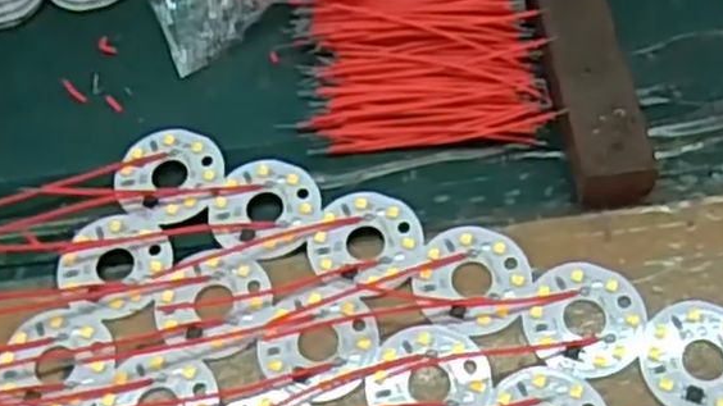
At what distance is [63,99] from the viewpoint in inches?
11.23

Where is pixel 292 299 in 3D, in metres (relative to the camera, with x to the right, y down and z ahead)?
(-0.018, 0.026, 0.240)

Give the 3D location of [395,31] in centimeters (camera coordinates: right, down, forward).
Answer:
(1.0, -5.1, 27.4)

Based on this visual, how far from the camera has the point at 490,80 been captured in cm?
26.6

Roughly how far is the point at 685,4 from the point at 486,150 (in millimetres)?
81

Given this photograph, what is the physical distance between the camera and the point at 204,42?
11.26 inches

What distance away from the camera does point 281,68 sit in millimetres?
284

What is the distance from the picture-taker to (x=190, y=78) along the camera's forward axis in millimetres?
284

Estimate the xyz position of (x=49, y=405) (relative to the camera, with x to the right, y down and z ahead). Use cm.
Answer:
(-7.9, 5.2, 23.1)

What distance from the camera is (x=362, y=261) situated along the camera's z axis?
243 millimetres

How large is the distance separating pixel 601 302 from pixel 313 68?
0.368ft

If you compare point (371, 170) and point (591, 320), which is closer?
point (591, 320)

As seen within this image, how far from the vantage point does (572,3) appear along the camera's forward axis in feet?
0.872

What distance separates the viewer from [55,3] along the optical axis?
306mm

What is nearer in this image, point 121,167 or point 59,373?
point 59,373

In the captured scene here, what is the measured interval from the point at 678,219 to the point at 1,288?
0.186m

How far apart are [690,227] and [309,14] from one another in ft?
0.418

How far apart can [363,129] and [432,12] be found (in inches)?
1.66

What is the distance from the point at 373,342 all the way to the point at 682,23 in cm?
13.9

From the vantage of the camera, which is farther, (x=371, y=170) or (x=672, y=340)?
(x=371, y=170)

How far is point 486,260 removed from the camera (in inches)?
9.44
